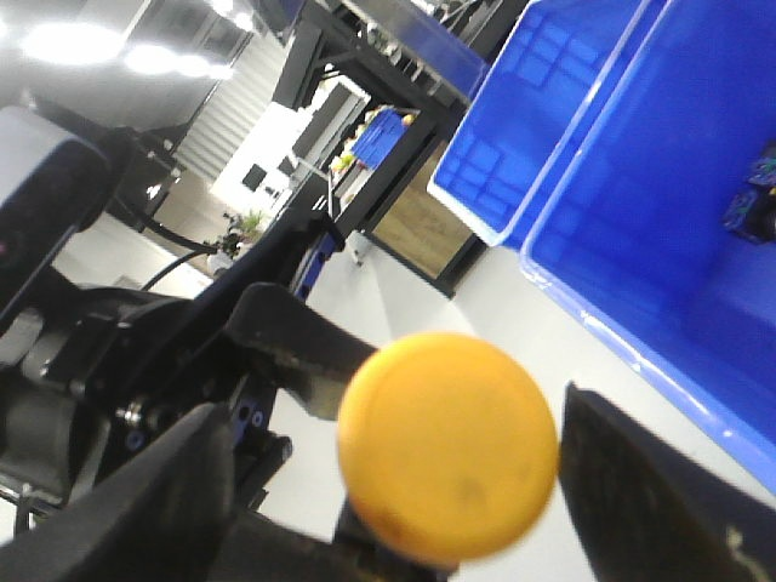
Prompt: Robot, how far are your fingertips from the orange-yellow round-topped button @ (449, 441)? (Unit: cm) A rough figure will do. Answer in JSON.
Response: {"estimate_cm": 2}

